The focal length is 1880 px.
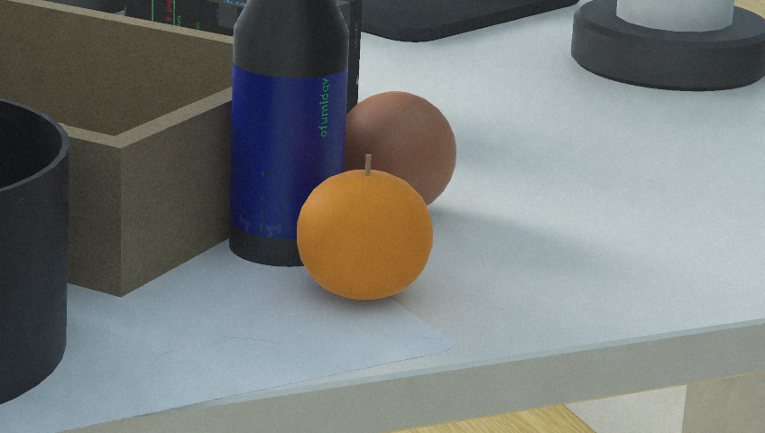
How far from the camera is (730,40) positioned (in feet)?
4.18

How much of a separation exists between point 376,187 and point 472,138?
0.28m

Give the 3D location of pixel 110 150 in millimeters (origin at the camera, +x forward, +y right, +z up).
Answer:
(875, -127, 31)

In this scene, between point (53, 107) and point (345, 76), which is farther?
point (53, 107)

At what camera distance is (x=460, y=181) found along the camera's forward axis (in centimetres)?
108.0

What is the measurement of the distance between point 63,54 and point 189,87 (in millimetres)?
89

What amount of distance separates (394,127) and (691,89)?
35.6 centimetres

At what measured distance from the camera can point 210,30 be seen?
1160mm

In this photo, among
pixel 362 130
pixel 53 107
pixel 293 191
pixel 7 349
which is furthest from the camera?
pixel 53 107

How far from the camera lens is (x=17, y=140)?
86.5cm

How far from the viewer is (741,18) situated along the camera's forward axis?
1.33 meters

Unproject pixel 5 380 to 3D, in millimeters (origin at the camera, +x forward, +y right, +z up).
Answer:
(784, -157, -68)

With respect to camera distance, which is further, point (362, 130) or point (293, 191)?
point (362, 130)

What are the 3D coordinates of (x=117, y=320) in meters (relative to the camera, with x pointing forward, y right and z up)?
(0.872, -0.123, -0.048)

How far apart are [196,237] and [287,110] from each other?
0.09 metres

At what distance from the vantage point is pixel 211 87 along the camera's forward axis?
106.8 centimetres

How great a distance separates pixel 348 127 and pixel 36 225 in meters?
0.26

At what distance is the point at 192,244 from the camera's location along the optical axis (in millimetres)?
947

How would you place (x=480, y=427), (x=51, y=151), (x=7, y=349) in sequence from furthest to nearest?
(x=480, y=427) > (x=51, y=151) > (x=7, y=349)

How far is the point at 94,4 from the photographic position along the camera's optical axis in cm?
138.3

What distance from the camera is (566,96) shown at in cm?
125.4

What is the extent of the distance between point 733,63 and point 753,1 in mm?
4495

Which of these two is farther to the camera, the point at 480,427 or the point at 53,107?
the point at 480,427
